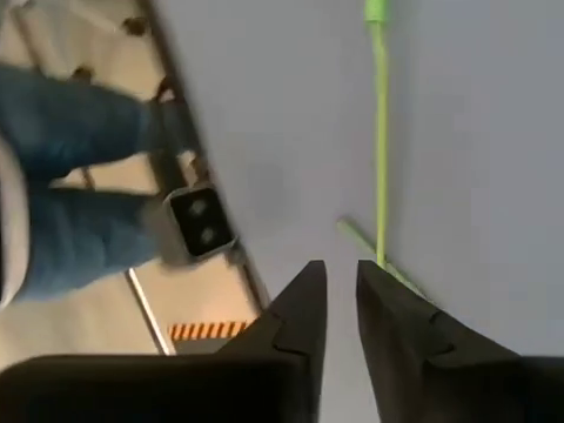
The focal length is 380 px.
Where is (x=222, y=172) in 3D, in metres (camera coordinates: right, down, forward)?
(-0.038, -0.026, 0.251)

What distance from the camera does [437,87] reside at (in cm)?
17.0

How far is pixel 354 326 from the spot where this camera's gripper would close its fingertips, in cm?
13.3

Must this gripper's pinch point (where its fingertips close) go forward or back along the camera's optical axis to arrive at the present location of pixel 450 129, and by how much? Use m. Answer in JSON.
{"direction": "forward", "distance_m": 0.063}

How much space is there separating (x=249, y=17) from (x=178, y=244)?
13.4 centimetres

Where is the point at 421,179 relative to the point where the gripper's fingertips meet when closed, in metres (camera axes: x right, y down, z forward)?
(0.052, -0.035, 0.076)

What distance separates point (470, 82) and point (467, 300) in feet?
0.35

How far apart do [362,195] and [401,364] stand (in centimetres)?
14.2

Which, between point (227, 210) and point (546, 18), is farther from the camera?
point (227, 210)

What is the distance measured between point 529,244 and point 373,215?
0.246ft

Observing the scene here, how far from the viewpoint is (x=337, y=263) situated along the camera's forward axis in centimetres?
22.2

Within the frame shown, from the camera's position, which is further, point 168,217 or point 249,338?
point 168,217

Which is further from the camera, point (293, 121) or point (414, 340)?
point (293, 121)

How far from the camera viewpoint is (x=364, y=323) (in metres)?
0.09

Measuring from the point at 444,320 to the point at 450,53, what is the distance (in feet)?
0.45

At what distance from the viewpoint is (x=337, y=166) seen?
207 mm

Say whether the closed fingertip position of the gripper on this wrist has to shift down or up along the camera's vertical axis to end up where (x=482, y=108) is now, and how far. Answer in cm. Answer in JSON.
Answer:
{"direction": "up", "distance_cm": 6.5}

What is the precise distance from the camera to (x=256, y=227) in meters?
0.25

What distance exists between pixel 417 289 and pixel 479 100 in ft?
0.33

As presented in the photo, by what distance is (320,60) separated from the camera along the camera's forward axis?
19.6 centimetres

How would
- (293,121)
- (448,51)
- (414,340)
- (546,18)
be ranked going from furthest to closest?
(293,121) → (448,51) → (546,18) → (414,340)

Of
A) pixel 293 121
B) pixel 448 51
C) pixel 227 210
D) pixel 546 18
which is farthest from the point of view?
pixel 227 210

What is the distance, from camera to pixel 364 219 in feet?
0.68

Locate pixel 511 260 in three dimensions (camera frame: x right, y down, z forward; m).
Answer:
(0.108, 0.023, 0.171)

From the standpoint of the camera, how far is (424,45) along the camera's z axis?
168mm

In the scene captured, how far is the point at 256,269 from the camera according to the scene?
25.6 cm

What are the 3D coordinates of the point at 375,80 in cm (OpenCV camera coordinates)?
(4.6, -6.4, 18.3)
